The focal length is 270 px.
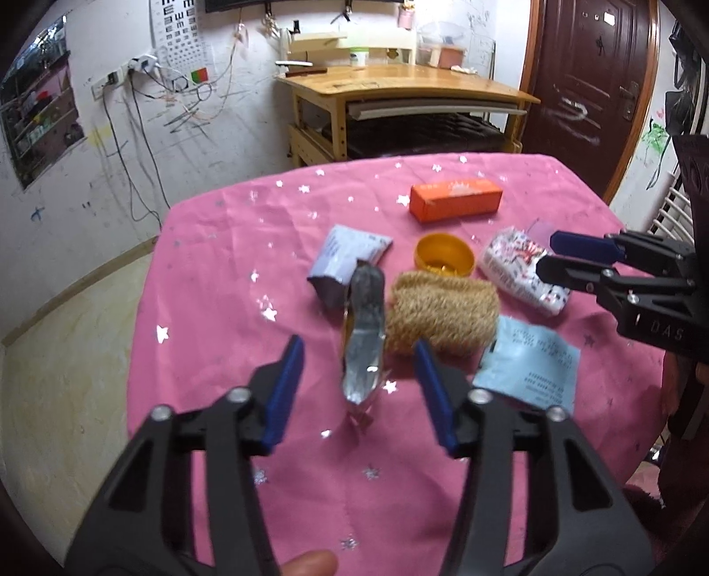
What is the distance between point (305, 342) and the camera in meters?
0.156

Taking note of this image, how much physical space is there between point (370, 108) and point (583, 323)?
80.8 cm

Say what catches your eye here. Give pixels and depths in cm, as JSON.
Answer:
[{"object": "straw-coloured fibre scrubber", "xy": [439, 310], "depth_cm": 13.8}, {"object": "empty foil wrapper", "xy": [364, 341], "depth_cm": 11.5}, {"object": "pink-clothed counter", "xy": [213, 275], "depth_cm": 19.0}, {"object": "pale blue paper slip", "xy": [532, 372], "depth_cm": 12.8}]

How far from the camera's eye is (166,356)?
14.5 cm

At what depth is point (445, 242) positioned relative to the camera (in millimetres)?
186

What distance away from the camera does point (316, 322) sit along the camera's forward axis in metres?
0.165

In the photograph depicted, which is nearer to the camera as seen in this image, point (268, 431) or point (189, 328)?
point (268, 431)

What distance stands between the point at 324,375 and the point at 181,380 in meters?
0.093

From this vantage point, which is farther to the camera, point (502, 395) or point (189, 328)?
point (189, 328)

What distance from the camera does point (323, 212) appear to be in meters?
0.234

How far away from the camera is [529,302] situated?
0.524 feet

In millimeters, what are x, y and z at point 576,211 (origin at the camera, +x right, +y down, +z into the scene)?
(277, -88, 257)

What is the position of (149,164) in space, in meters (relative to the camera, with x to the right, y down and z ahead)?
(-1.030, -0.570, 0.959)

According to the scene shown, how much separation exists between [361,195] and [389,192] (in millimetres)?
27

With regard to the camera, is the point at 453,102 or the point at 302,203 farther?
the point at 453,102

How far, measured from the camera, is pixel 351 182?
0.873 ft

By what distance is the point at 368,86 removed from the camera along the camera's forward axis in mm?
648

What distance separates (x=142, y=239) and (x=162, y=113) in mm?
721
